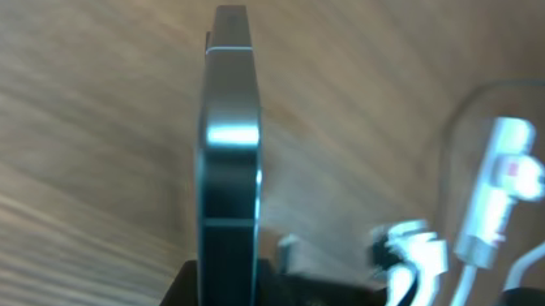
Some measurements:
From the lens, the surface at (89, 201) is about 10.4 inches away.
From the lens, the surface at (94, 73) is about 10.0 inches away.
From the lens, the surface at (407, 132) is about 18.8 inches away.
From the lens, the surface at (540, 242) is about 30.3 inches away.
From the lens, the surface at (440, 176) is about 21.0 inches away.
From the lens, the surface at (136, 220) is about 11.3 inches away.
